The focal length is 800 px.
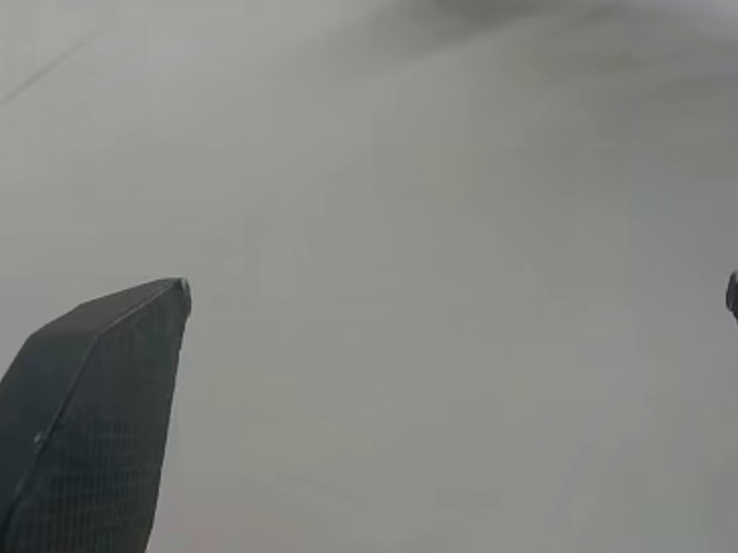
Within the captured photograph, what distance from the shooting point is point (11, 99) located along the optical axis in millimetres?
388

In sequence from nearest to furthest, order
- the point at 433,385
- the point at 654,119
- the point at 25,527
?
1. the point at 25,527
2. the point at 433,385
3. the point at 654,119

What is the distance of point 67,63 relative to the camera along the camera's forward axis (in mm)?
413

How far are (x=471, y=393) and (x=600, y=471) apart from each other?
46 mm

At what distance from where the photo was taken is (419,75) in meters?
0.402

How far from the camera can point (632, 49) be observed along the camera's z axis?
1.377ft

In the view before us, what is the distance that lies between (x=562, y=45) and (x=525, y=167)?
0.368 ft

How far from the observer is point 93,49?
0.424 metres

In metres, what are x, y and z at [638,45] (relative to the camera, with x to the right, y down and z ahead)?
(0.145, -0.125, 0.423)

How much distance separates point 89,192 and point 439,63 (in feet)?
0.614

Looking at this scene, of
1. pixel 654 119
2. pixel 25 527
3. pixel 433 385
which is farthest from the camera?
pixel 654 119

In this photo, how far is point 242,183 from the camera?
1.116ft

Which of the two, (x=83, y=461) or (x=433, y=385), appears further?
(x=433, y=385)

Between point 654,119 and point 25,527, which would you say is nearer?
point 25,527

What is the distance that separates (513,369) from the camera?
0.269 m

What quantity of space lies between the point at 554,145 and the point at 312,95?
0.119 m

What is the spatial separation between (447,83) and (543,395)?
0.630 ft

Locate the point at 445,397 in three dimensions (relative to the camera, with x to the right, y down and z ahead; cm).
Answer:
(2.5, 3.9, 26.0)

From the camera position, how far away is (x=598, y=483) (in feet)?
0.780

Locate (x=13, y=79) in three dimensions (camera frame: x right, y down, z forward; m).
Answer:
(-0.183, -0.101, 0.403)

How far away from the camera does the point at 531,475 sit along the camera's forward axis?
0.787 ft

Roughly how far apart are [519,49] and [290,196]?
0.166 meters
